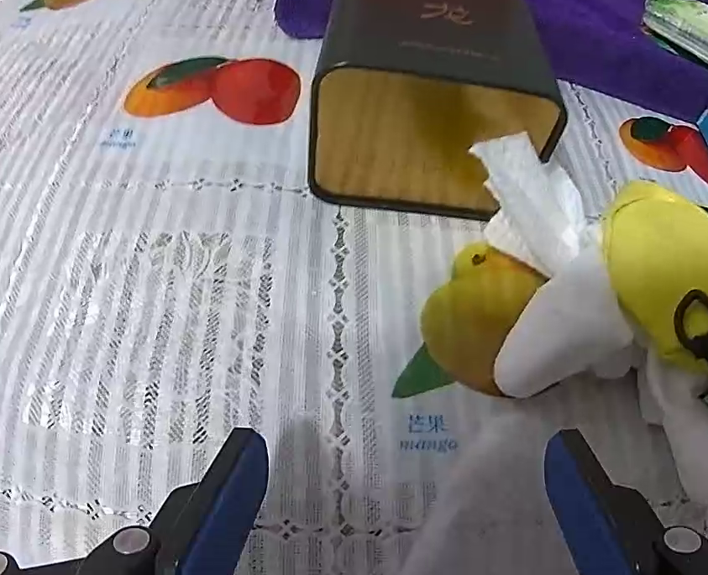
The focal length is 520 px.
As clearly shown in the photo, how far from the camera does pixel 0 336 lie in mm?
148

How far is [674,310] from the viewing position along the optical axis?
12.4cm

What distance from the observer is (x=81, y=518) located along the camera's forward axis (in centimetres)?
12.1

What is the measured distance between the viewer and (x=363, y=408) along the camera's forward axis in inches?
5.82

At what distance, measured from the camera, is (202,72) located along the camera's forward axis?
22.8 cm

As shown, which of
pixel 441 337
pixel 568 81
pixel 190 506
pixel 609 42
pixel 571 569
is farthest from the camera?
pixel 568 81

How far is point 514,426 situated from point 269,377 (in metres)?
0.075

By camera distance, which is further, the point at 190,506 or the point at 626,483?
the point at 626,483

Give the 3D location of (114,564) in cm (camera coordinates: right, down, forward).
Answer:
(-3.9, 4.3, 6.8)

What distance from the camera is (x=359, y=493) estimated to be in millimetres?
134

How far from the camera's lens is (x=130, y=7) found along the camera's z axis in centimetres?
26.3

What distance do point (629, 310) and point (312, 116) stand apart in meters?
0.113

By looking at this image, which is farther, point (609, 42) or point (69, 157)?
point (609, 42)

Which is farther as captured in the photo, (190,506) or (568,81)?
(568,81)

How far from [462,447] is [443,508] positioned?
0.063 ft

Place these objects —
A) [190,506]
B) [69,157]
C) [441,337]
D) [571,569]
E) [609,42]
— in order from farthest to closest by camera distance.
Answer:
[609,42] > [69,157] > [441,337] > [571,569] > [190,506]

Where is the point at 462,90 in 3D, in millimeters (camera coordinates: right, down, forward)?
(31, -59, 143)

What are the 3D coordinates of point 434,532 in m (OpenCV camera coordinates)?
(0.021, 0.067, 0.129)

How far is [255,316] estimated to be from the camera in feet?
0.532

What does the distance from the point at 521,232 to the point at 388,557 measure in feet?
0.348

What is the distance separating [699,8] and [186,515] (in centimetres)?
40.7

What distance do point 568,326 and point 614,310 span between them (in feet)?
0.049

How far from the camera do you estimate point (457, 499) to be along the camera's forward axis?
0.135 metres
